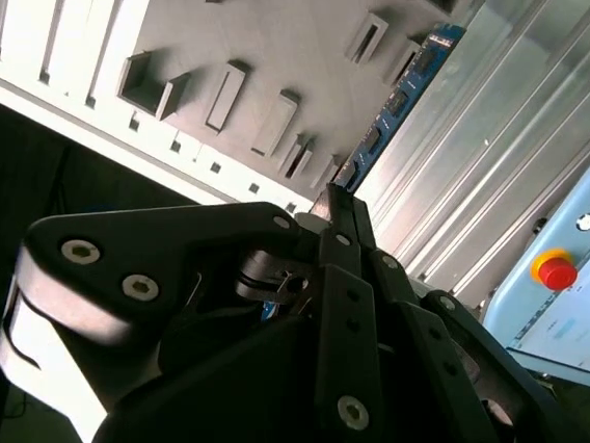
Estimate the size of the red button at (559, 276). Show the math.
Actual size: about 2.8 cm
Opposite edges: (549, 260), (567, 287)
Apparent size = sqrt((567 - 549)^2 + (287 - 260)^2) = 32 px
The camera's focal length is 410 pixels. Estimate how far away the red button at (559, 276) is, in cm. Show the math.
Depth = focal length * actual size / apparent size = 410 * 2.8 / 32 = 35.9 cm
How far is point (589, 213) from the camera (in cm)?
34.7
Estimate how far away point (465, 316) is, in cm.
12.4
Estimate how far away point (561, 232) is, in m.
0.36
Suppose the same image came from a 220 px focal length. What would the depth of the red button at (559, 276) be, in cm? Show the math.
Depth = focal length * actual size / apparent size = 220 * 2.8 / 32 = 19.2 cm
